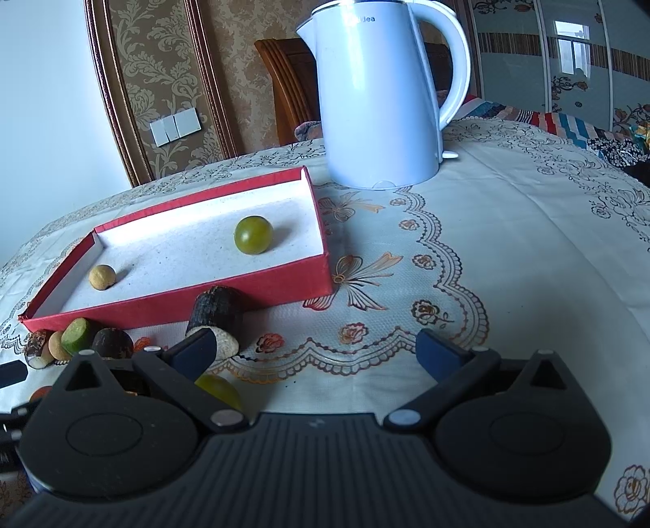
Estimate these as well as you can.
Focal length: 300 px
Would sliding the small yellow fruit seen at (102, 277) rightward in the image start closing the horizontal gap to the white electric kettle seen at (382, 118)?
=> Yes
To pan the camera from the small yellow fruit seen at (102, 277) toward the white electric kettle seen at (382, 118), which way should it not turn, right or left?
=> Left
